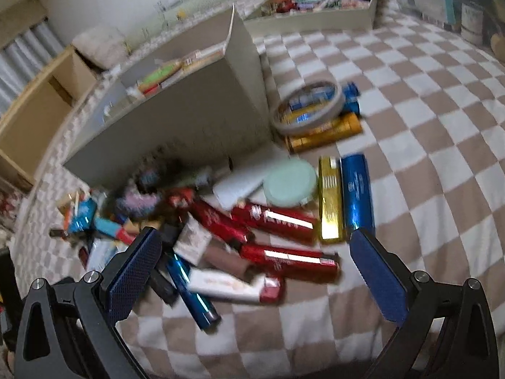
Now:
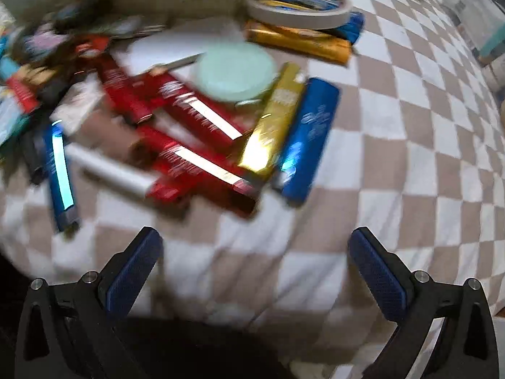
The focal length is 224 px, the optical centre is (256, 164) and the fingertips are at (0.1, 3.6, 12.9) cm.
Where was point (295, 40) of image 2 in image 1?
[321, 137]
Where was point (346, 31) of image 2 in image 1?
[349, 105]
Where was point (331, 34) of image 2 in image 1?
[340, 116]
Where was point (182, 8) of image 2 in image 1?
[234, 148]
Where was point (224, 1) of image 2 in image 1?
[260, 133]
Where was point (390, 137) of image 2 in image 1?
[415, 160]
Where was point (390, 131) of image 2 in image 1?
[413, 157]
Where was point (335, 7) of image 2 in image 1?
[332, 93]
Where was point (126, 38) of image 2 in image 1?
[205, 184]
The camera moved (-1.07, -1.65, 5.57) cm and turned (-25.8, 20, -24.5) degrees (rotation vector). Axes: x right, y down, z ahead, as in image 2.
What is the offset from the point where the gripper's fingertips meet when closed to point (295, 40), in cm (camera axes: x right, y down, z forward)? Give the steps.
In image 1: (321, 137)
Lens distortion: too large to triangulate
Depth by eye ≈ 14.3 cm
Right of the camera ≈ 2.8 cm
Down from the camera ≈ -9.0 cm
Offset = (right, down, depth) − fingertips = (2.8, -9.0, 14.3) − (0.1, 3.6, 12.9) = (2.7, -12.6, 1.4) cm
Is that point where the fingertips would close? no
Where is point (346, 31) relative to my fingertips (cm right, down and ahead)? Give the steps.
In image 1: (349, 105)
Lens distortion: too large to triangulate
Depth by eye ≈ 14.6 cm
Right of the camera ≈ 7.2 cm
Down from the camera ≈ -10.7 cm
Offset = (right, down, depth) − fingertips = (7.2, -10.7, 14.6) − (0.1, 3.6, 12.9) = (7.1, -14.3, 1.7) cm
Is that point where the fingertips would close? no
